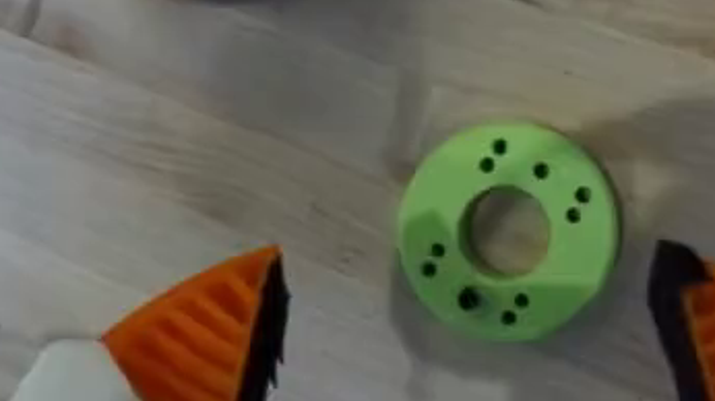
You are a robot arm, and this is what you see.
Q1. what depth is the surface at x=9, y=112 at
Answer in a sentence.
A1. The estimated depth of the surface at x=9, y=112 from the camera is 15.4in.

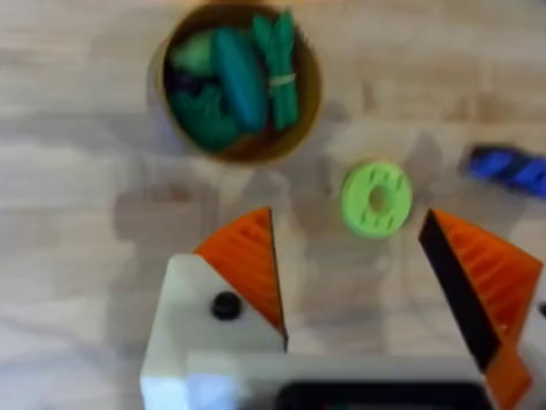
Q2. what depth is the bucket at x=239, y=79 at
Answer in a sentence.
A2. The estimated depth of the bucket at x=239, y=79 from the camera is 13.3in.

